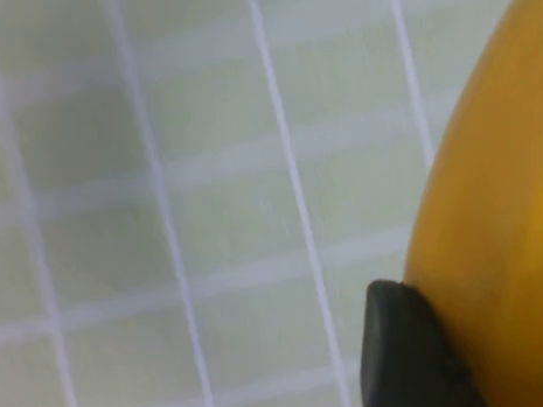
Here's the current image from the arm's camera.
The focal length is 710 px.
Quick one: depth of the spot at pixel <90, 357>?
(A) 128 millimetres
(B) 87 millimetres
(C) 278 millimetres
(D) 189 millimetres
(C) 278 millimetres
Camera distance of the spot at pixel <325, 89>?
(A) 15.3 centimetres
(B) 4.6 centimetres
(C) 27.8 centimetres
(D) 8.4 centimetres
(C) 27.8 centimetres
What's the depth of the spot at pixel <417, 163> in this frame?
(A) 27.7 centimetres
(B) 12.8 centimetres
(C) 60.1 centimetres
(A) 27.7 centimetres
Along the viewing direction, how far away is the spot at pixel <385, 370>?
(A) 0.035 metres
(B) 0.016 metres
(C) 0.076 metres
(C) 0.076 metres
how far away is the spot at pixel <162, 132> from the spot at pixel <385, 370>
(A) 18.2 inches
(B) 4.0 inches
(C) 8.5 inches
(C) 8.5 inches
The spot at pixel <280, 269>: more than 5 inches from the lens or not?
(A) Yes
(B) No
(A) Yes
